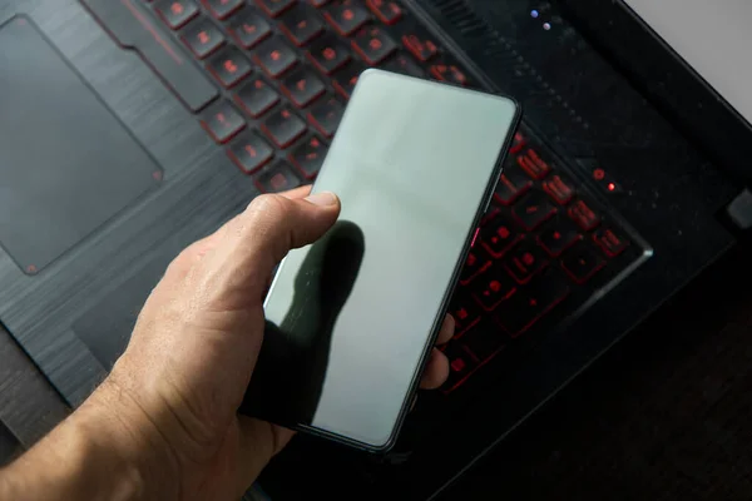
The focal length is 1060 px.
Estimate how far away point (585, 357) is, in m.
0.459
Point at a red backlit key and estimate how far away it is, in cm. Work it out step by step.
Pixel: (532, 302)
Edges: (503, 327), (563, 277)
Span in pixels = sqrt((563 - 503)^2 + (327 - 277)^2) = 78 px
True span ≈ 3.4 cm
Depth = focal length * true span / span in pixels = 1060 * 3.4 / 78 = 46.2 cm
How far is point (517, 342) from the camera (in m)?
0.463
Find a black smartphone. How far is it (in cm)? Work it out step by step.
Pixel: (380, 257)
Edges: (308, 430), (451, 88)
Span in pixels = sqrt((451 - 308)^2 + (430 - 88)^2) = 371 px
True span ≈ 15.7 cm
Depth = focal length * true span / span in pixels = 1060 * 15.7 / 371 = 44.9 cm
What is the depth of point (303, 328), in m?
0.447
